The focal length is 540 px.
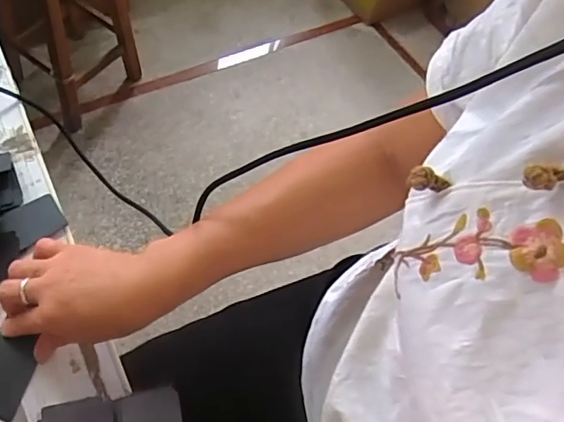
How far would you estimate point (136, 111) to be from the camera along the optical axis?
1538 mm

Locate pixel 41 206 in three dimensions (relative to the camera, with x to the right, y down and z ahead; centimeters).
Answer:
(-24.2, -0.3, 51.1)

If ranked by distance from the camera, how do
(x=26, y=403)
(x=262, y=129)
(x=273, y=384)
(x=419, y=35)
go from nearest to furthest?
(x=26, y=403)
(x=273, y=384)
(x=262, y=129)
(x=419, y=35)

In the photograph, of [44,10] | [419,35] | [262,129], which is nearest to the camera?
[44,10]

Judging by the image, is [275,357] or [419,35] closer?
[275,357]

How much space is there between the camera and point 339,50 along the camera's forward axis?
1707 mm

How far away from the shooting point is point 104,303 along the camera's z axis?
40.9 cm

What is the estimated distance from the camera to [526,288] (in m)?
0.263

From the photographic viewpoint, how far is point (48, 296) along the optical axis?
0.401 meters

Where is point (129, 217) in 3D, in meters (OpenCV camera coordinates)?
(-0.399, 0.018, 1.360)

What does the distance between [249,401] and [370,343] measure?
0.232 metres

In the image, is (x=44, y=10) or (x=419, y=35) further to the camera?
(x=419, y=35)

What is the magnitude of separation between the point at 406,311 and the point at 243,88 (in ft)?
4.598

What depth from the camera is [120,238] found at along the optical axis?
132.9 cm

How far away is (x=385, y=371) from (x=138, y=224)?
3.494 feet

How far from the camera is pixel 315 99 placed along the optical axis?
1.595 m

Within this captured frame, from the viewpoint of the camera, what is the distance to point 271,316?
2.004 feet

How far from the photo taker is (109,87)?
1.578 metres

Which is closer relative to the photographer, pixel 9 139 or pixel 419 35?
pixel 9 139

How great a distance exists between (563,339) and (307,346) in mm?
297

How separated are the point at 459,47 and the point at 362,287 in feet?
0.706

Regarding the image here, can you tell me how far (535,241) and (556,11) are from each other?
11.1cm

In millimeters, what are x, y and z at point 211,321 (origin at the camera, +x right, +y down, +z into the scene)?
(-81, 123, 606)
